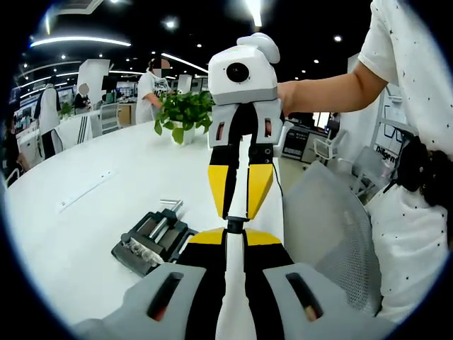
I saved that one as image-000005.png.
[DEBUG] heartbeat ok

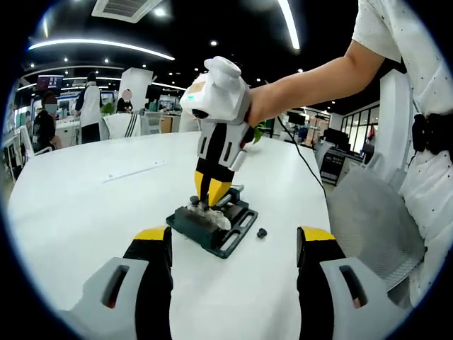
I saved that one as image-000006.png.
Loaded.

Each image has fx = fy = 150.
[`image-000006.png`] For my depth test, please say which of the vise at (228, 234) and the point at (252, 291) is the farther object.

Looks like the vise at (228, 234).

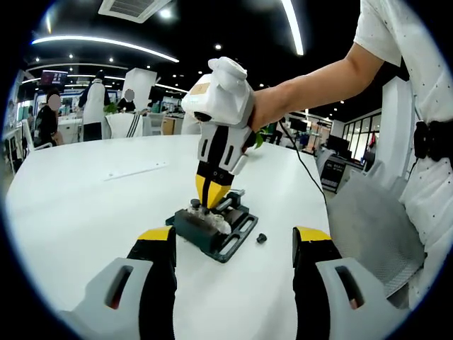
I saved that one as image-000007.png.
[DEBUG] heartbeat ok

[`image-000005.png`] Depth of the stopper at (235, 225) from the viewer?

121 millimeters, roughly.

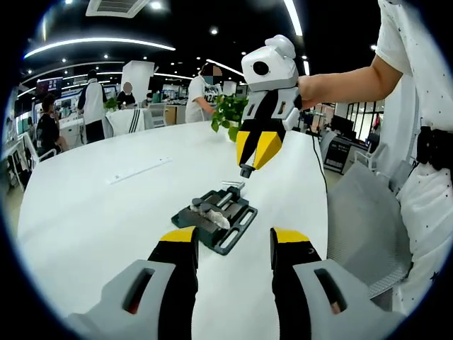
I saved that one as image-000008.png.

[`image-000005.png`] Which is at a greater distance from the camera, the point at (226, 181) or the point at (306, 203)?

It's the point at (306, 203).

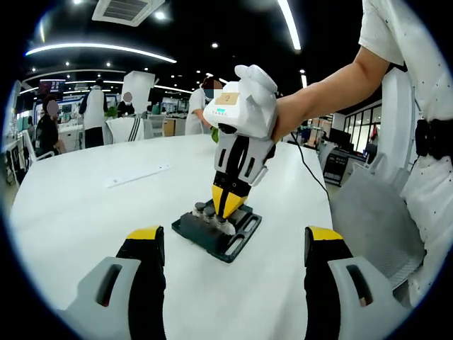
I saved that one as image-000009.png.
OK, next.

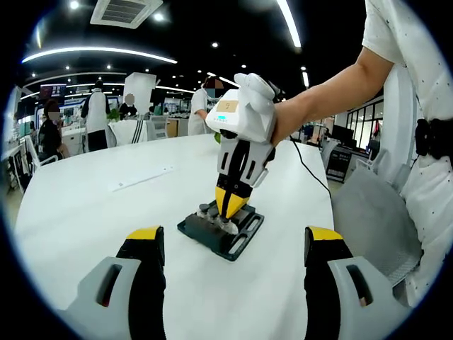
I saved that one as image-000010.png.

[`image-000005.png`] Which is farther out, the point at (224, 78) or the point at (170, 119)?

The point at (170, 119).

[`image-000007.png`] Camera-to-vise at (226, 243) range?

238 millimeters.

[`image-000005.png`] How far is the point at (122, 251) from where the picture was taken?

The depth is 167 millimeters.

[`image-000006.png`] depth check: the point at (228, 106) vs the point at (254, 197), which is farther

The point at (254, 197) is further away.

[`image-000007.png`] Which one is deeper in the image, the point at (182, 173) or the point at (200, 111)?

the point at (182, 173)

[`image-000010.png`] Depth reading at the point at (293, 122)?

Roughly 201 millimeters from the viewpoint.

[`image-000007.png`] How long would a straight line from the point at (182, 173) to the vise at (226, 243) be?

Roughly 334 millimeters in a straight line.

